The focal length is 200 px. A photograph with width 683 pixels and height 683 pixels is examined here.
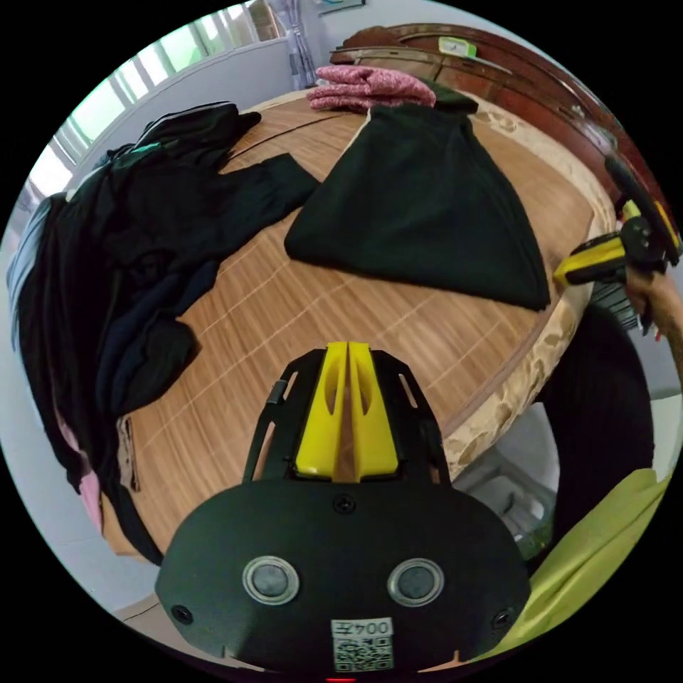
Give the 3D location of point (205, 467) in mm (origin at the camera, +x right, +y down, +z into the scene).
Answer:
(-204, 176, 218)

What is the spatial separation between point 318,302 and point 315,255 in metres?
0.065

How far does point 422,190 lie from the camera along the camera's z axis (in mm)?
272

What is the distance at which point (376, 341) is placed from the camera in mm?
233

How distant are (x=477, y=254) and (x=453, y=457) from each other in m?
0.268

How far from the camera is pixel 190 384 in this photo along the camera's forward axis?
0.251 meters

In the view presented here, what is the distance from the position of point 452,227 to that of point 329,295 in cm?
21.5

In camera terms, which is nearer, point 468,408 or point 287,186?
point 468,408

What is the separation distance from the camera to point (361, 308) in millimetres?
246

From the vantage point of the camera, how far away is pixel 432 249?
9.35 inches

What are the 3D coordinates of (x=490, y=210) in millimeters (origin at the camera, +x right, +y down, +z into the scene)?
(259, -242, 248)

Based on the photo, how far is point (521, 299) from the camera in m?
0.207

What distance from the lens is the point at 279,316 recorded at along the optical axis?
25.9cm

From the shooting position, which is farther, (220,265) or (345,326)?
(220,265)

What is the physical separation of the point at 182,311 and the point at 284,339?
0.716ft

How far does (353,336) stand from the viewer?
238 millimetres

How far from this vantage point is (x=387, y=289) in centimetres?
24.9

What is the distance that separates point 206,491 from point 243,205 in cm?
51.3

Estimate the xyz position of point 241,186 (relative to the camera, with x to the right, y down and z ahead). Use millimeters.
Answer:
(-235, -365, 331)

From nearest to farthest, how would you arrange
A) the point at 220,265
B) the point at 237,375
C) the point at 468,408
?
the point at 468,408 < the point at 237,375 < the point at 220,265

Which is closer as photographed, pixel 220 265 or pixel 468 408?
pixel 468 408

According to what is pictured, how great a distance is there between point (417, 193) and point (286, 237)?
235 millimetres

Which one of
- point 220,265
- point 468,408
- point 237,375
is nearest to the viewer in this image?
point 468,408
